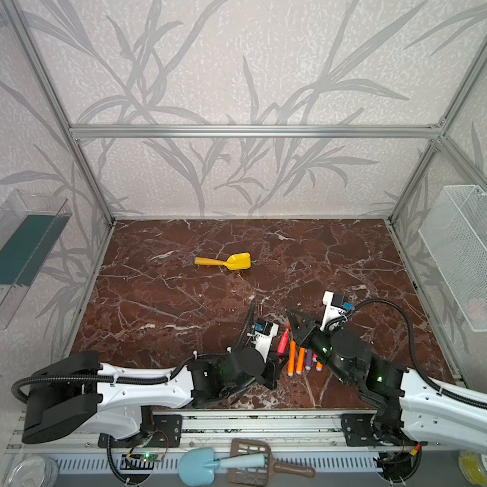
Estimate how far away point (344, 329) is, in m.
0.584
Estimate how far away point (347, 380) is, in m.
0.611
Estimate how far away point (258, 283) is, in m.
1.043
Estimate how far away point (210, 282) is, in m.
1.043
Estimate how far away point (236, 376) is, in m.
0.578
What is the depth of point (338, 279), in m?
1.054
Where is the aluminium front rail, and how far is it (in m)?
(363, 430), 0.746 m
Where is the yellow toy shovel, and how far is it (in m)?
(238, 261), 1.099 m
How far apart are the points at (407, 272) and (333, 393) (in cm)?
54.4
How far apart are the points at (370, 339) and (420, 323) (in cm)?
17.7
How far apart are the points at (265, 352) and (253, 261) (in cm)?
46.2
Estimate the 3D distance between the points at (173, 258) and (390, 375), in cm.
78.3
